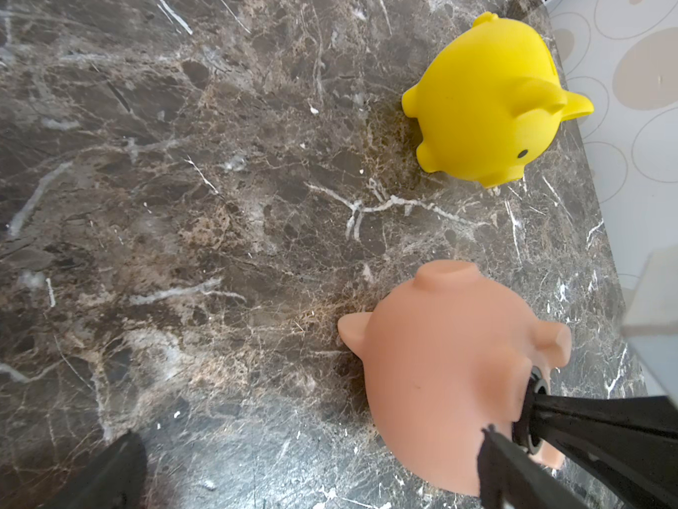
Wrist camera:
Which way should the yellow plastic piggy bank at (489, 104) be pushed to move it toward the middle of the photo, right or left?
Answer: left
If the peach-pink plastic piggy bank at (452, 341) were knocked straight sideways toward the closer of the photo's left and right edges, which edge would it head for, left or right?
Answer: right
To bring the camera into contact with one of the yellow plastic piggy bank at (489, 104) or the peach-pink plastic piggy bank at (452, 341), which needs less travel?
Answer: the peach-pink plastic piggy bank
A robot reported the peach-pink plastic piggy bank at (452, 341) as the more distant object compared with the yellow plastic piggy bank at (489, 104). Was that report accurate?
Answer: no
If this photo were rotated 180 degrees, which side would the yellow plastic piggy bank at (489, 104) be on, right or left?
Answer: left
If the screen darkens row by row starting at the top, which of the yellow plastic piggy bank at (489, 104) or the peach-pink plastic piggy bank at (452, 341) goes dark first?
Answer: the yellow plastic piggy bank
